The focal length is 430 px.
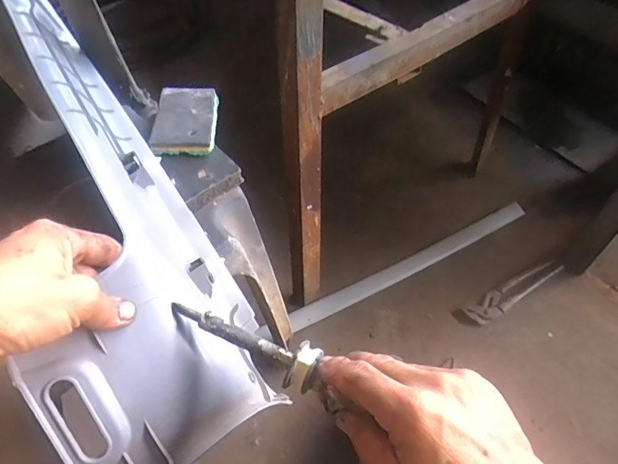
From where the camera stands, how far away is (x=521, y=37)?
88.6 cm

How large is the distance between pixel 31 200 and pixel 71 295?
40.7cm

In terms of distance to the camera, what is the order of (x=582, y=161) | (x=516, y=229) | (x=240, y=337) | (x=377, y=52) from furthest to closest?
(x=582, y=161) → (x=516, y=229) → (x=377, y=52) → (x=240, y=337)

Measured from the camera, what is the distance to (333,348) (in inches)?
30.98

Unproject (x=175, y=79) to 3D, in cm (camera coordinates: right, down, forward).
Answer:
(-49.7, -57.0, 160.4)

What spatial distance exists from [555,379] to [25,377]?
0.795 meters

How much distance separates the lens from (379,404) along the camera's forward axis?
0.752ft

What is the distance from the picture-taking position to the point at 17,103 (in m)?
0.551

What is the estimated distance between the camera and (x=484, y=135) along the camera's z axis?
97.4 centimetres

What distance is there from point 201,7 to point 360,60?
104.8cm

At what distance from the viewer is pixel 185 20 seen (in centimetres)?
146.2

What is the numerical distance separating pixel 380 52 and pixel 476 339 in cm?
53.0

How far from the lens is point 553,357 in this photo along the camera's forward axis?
0.769 m

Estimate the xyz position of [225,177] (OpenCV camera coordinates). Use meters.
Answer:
(-0.091, -0.059, 0.467)

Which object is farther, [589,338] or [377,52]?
[589,338]

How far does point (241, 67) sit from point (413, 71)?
0.983m

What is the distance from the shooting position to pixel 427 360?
769mm

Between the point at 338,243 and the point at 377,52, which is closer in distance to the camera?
the point at 377,52

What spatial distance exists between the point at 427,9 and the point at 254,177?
3.012 ft

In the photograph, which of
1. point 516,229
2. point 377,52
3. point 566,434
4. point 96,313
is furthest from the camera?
point 516,229

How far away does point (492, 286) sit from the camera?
2.804 ft

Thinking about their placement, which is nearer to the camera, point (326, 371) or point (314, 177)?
point (326, 371)

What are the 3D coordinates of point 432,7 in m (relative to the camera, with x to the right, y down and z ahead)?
(0.299, -0.545, 1.045)
